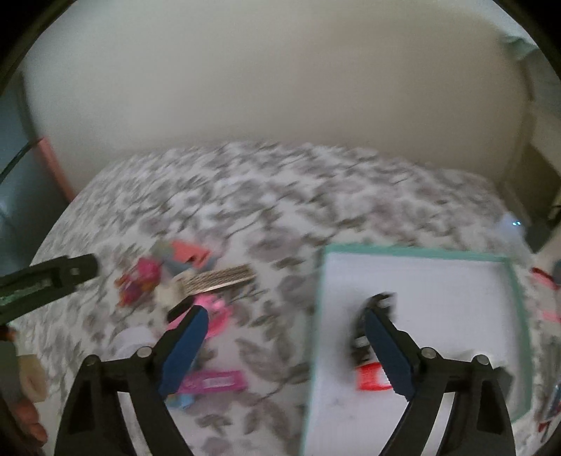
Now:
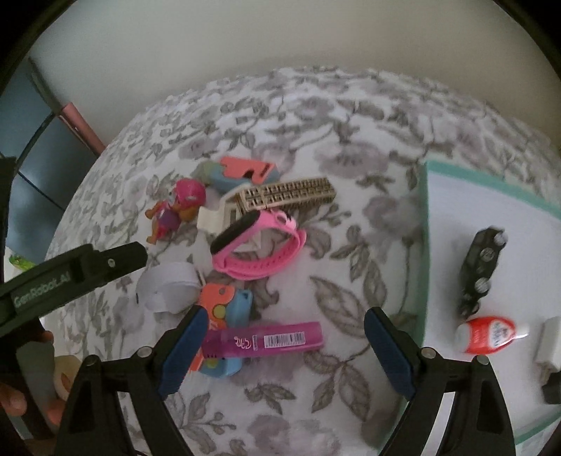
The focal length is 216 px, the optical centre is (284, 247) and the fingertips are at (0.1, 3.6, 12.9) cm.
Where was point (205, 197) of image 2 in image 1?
[160, 275]
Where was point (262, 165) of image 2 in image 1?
[202, 252]
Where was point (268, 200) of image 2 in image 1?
[205, 284]
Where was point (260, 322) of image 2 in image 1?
[203, 371]
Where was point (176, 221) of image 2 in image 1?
[139, 292]
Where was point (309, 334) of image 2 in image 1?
[238, 378]
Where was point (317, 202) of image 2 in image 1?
[242, 284]
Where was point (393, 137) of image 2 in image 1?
[308, 221]
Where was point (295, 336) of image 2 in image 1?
[228, 379]
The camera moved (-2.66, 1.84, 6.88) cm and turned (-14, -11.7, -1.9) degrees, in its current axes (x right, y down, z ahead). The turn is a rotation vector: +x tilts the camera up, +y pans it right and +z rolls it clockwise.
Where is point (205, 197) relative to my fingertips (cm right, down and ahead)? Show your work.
Same point in image 1: (160, 275)
Lens distortion: too large to triangulate
Depth by eye ~ 21.2 cm
Right of the camera ~ -8.3 cm
Down from the camera ~ -5.2 cm
Offset = (right, down, depth) - fingertips = (-8.3, -5.2, 21.2) - (0.1, 3.6, 12.9) = (-8.4, -8.8, 8.3) cm
Between the fingers? no
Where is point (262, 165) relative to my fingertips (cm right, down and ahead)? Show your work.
Same point in image 1: (202, 252)
Lens distortion: too large to triangulate
Depth by eye ~ 19.4 cm
Right of the camera ~ -2.1 cm
Down from the camera ~ -7.8 cm
Offset = (right, down, depth) - fingertips = (-2.1, -7.8, 19.4) - (0.1, 3.6, 12.9) = (-2.2, -11.4, 6.5) cm
Between the fingers? no
